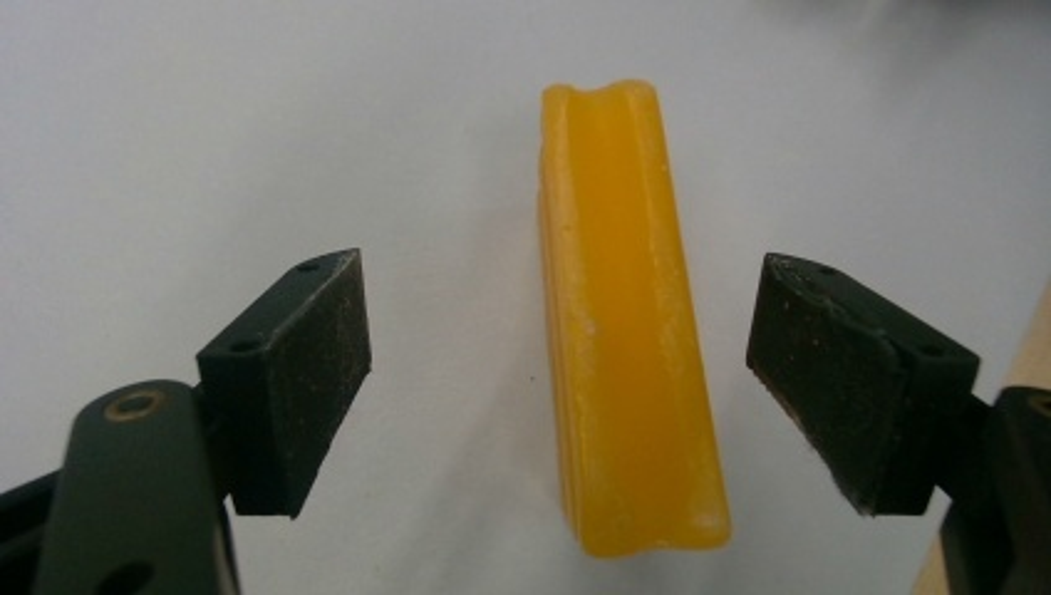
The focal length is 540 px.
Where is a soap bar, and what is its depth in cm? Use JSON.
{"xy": [643, 497], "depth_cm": 10.7}
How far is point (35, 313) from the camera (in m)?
0.189
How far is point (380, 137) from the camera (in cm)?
20.8
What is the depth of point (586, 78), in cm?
21.5
